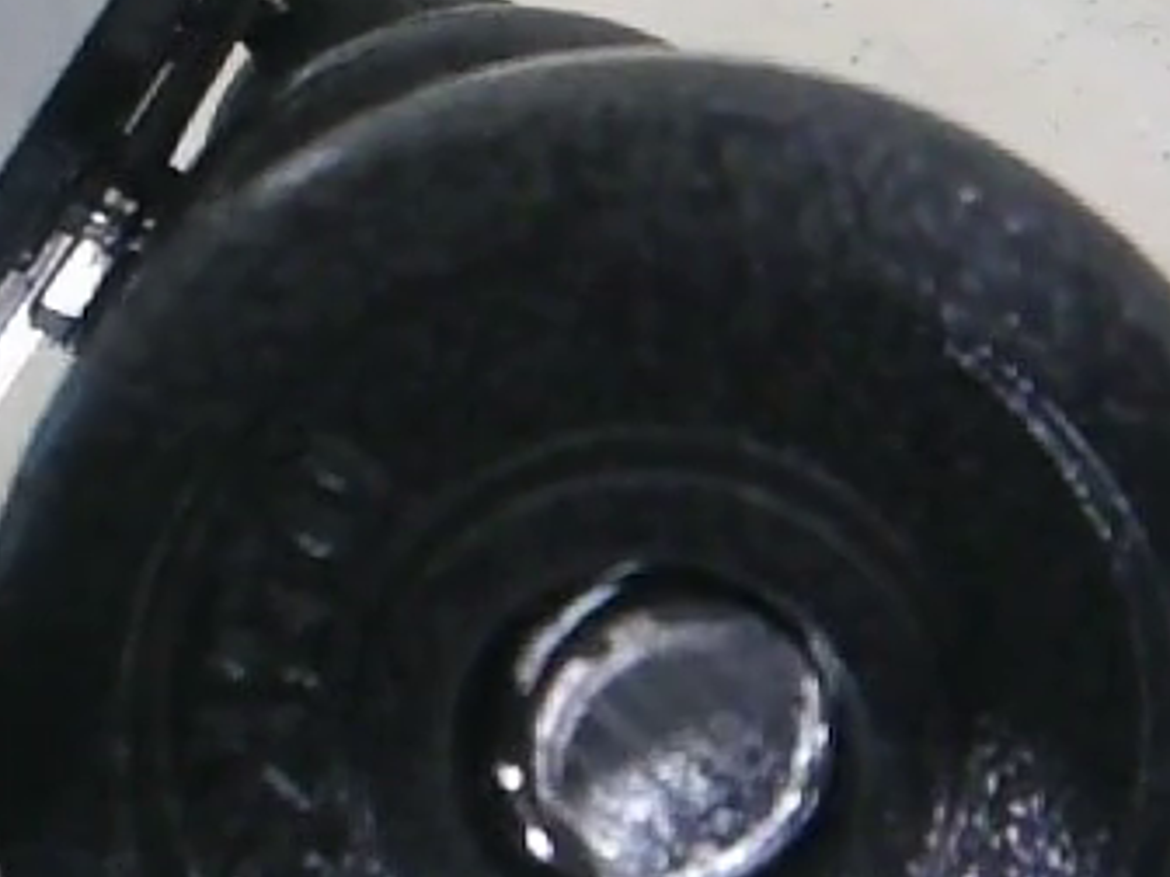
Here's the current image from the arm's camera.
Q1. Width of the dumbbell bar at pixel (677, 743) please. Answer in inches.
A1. 0.6in

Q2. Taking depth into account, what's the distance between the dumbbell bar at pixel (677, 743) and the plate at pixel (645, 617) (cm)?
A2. 0.6cm

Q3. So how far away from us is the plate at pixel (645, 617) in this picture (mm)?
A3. 90mm

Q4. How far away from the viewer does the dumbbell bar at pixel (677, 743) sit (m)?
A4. 0.088m

